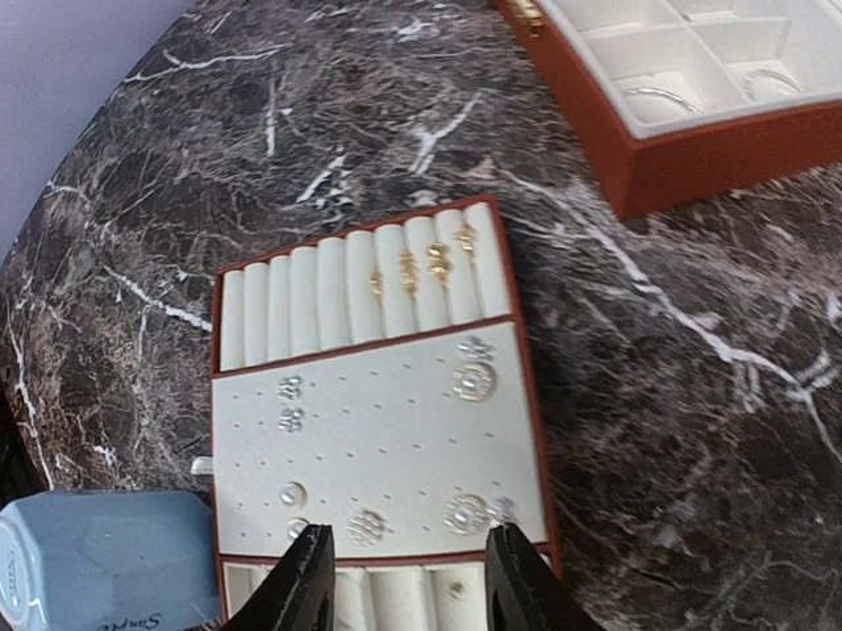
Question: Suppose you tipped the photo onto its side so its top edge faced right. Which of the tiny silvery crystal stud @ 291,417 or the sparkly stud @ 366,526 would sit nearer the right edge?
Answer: the tiny silvery crystal stud

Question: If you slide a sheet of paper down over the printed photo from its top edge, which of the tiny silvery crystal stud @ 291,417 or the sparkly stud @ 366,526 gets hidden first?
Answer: the tiny silvery crystal stud

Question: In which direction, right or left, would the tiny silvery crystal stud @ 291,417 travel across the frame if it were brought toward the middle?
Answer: right

